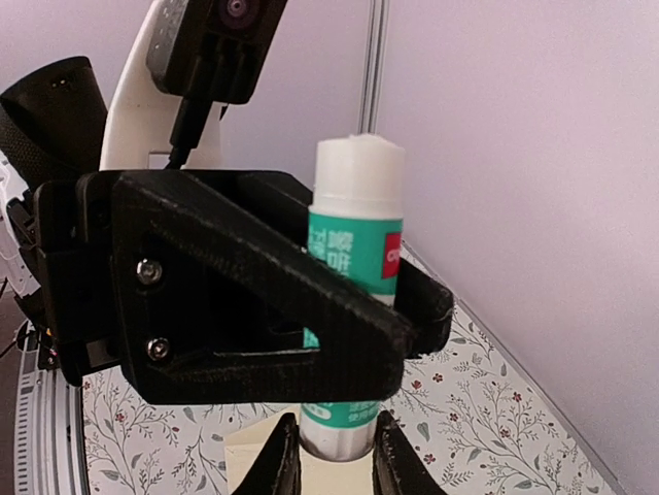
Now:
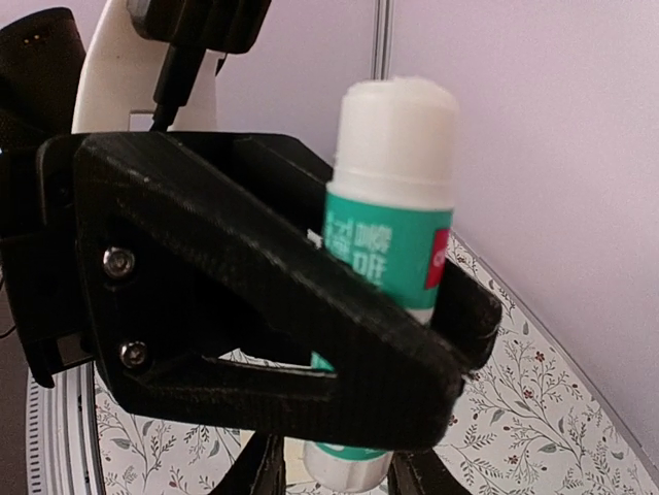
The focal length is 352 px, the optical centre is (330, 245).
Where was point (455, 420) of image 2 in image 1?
[433, 457]
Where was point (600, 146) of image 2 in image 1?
[579, 198]
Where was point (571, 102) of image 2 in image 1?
[553, 155]
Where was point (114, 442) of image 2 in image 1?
[103, 474]
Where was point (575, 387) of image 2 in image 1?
[551, 425]
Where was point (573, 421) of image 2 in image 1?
[548, 458]
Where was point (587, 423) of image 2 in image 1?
[563, 459]
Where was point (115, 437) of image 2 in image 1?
[104, 469]
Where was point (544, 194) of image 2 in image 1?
[523, 242]
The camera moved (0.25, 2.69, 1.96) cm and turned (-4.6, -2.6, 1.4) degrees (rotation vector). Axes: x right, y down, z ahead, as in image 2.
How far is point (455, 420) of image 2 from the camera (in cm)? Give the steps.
Same point in image 1: (433, 457)
Lens distortion: too large to triangulate
Depth ~ 41.5 cm
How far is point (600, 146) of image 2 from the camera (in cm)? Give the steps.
Same point in image 1: (579, 198)
Lens distortion: too large to triangulate
Depth ~ 36.5 cm
